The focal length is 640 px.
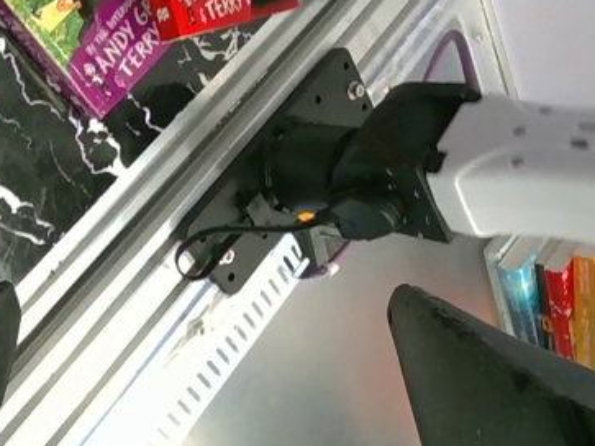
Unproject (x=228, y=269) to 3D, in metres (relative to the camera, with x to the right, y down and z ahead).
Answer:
(-0.047, 0.032, 0.435)

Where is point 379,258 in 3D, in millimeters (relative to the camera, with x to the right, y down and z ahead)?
(71, 31, 578)

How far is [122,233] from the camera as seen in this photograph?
1.261 feet

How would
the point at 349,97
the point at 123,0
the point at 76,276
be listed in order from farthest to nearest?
the point at 349,97 → the point at 76,276 → the point at 123,0

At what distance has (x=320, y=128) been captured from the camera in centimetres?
43.3

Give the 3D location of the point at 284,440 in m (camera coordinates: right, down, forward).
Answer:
(-0.011, 0.175, 0.521)

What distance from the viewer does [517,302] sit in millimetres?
725

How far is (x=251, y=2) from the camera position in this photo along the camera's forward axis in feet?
1.08

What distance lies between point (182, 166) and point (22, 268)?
4.80 inches

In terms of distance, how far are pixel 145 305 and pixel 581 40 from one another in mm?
484

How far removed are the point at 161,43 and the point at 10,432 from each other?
0.23 m

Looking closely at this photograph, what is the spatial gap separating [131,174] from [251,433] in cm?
23.0

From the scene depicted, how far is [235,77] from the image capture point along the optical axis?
429 millimetres

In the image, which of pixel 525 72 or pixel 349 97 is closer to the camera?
pixel 349 97

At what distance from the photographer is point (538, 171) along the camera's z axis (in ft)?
1.01

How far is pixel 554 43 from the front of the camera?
0.65 metres

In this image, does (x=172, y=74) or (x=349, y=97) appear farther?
(x=349, y=97)

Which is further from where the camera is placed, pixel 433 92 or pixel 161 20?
pixel 433 92

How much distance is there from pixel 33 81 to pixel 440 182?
0.22 metres

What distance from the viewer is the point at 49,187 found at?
0.34 m

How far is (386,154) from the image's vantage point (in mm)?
357

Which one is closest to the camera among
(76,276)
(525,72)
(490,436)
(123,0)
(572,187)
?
(490,436)

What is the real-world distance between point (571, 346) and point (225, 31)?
20.72 inches
